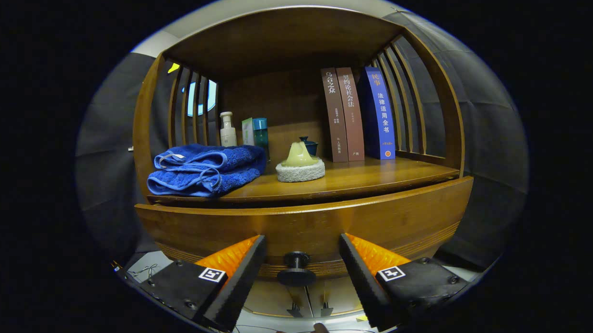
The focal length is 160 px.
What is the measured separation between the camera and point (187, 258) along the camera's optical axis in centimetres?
13.4

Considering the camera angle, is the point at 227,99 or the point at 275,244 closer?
the point at 275,244

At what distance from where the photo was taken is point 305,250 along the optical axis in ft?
0.413

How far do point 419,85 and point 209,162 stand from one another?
1060 mm

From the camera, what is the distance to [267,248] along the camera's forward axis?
12.7 centimetres

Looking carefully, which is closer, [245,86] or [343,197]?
[343,197]

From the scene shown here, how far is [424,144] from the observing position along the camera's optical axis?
238 millimetres

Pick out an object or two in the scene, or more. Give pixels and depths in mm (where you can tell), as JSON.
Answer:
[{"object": "folded blue towel", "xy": [204, 170]}, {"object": "table", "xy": [358, 179], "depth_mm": 187}]

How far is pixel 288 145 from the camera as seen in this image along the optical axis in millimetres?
509

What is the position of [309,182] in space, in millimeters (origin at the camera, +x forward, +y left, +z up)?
(205, -17, -23)

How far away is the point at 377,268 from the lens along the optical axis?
0.221 ft

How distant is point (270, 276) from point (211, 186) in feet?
0.442

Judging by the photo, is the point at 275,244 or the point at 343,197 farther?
the point at 343,197

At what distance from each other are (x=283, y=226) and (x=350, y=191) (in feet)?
0.262

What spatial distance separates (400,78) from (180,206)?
531mm

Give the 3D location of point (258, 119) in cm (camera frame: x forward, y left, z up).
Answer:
(38.1, 9.8, 14.0)

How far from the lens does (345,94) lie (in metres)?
0.312

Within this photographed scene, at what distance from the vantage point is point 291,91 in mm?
471
